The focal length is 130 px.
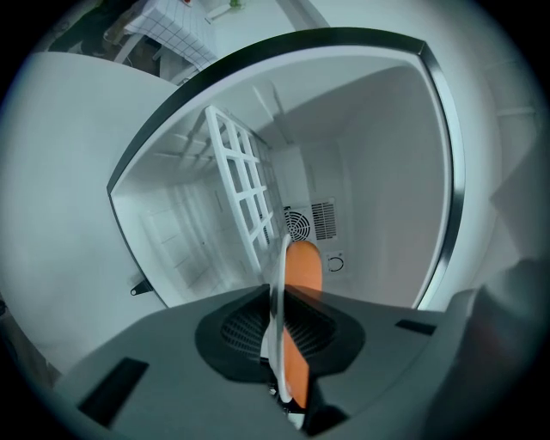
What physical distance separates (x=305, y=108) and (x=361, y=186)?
156 mm

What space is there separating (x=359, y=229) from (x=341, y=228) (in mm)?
50

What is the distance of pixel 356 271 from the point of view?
0.867ft

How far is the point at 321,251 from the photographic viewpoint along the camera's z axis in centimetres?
31.1

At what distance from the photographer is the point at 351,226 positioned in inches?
10.58

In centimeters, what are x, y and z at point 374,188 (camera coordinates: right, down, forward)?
(13.7, -4.5, 15.2)

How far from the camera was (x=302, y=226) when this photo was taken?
0.953 ft

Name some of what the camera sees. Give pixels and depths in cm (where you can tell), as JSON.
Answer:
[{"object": "plate", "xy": [277, 293]}, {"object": "food", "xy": [302, 269], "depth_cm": 13.3}]

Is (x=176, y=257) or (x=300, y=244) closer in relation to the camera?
(x=300, y=244)

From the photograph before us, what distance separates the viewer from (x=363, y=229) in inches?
8.48

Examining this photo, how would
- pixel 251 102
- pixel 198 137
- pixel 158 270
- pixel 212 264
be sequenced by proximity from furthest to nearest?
pixel 212 264 → pixel 158 270 → pixel 198 137 → pixel 251 102

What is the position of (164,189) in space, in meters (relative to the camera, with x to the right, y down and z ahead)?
(-0.253, -0.073, 0.240)

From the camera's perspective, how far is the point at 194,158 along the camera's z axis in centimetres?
15.9

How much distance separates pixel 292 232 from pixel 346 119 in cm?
23.3

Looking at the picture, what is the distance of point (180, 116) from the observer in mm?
69

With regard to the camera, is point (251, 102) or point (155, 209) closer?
point (251, 102)

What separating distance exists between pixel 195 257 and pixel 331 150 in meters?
0.408

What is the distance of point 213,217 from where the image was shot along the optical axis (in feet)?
1.126
